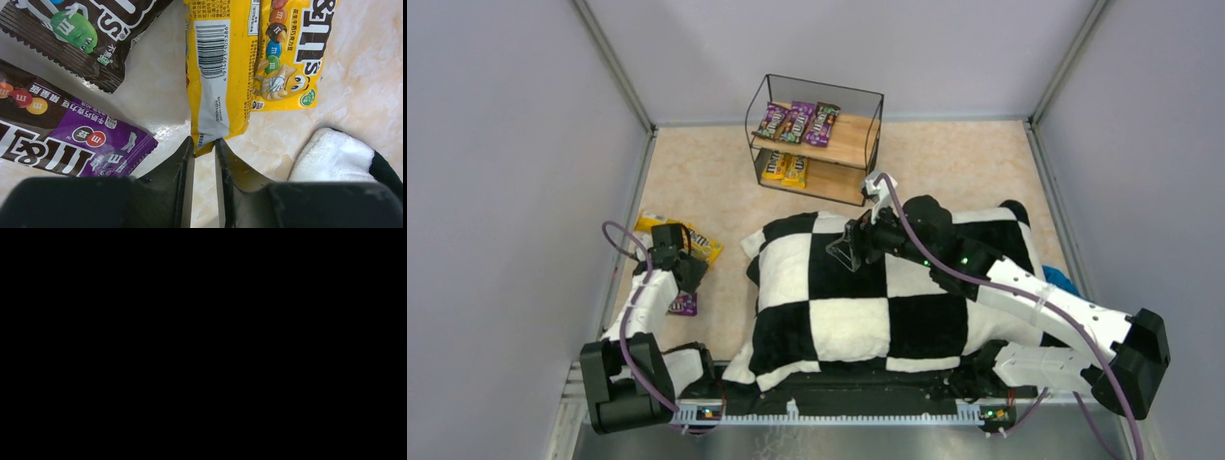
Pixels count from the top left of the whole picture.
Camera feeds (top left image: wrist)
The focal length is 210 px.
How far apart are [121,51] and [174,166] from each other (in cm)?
7.2

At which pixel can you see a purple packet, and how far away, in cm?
(71, 137), 12.2 cm

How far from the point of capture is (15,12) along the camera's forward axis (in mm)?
99

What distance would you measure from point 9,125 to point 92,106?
0.146 feet

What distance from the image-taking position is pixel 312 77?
15.3cm

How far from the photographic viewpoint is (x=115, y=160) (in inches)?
5.67

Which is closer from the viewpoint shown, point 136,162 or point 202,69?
point 202,69

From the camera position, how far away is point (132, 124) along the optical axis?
0.152m

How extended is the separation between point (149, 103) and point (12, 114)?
0.074 meters

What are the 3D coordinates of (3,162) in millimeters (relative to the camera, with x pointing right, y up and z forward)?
(-137, -33, 138)

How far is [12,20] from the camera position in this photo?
10.0cm

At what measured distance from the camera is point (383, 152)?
0.870 ft

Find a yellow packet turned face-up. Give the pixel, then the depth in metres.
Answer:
(290, 47), 0.139 metres

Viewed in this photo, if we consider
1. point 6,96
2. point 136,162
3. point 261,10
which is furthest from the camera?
point 136,162

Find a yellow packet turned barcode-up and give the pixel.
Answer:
(216, 66)

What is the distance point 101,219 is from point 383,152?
1.135ft

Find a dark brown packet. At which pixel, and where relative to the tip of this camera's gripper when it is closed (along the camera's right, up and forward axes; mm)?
(81, 28), offset (-63, 63, -46)

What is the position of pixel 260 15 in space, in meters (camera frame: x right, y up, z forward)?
(0.036, 0.064, 0.132)

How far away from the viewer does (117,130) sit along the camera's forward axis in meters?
0.138

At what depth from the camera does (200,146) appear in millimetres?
134

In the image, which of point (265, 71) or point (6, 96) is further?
point (265, 71)
